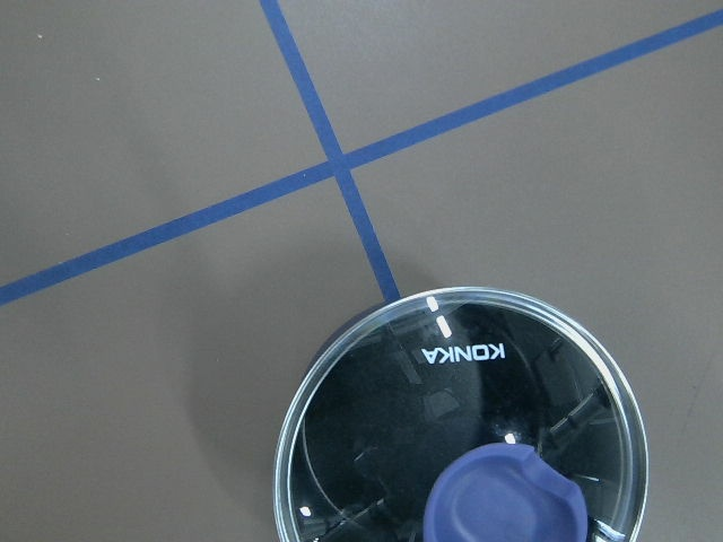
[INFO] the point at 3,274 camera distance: 11.8 inches.
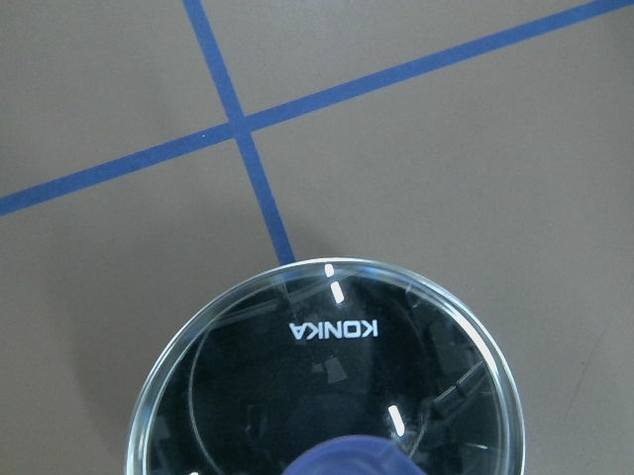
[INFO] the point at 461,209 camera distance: 11.7 inches.
